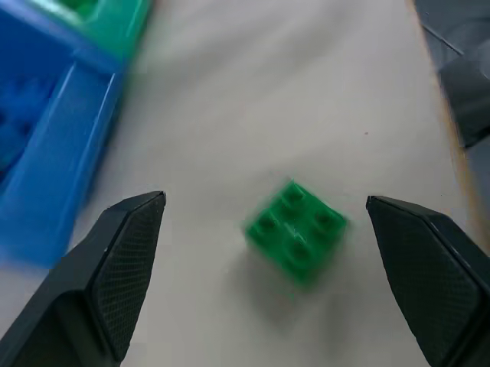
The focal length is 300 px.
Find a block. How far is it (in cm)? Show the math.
Position in the image: (295, 232)
Opposite edges: (267, 205), (329, 257)
Apparent size = √((329 − 267)² + (257 − 205)²) = 81 px
Real size ≈ 3.4 cm
Distance from the camera = focal length × real size / apparent size = 300 × 3.4 / 81 = 12.6 cm
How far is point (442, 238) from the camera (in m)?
0.068
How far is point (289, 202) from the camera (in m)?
0.127
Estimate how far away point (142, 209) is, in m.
0.081
